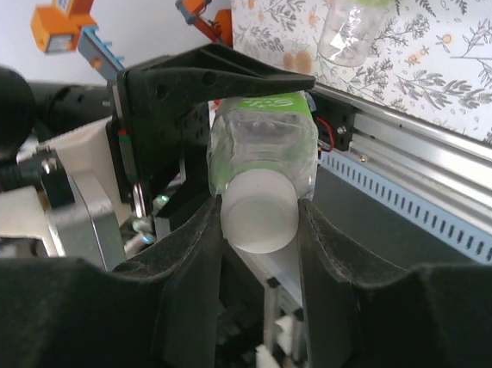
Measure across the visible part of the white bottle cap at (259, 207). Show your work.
Physical span ≈ 3.6 cm
Opposite edges: (259, 168), (259, 254)
Span in pixels = 254 − 168 = 86 px
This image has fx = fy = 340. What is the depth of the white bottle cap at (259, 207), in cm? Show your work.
Depth = focal length × physical span / span in pixels = 340 × 3.6 / 86 = 14.2 cm
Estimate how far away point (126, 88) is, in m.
0.159
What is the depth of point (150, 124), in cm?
18.1
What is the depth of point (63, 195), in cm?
12.8
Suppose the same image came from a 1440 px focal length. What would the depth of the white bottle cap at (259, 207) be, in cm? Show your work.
Depth = focal length × physical span / span in pixels = 1440 × 3.6 / 86 = 60.3 cm
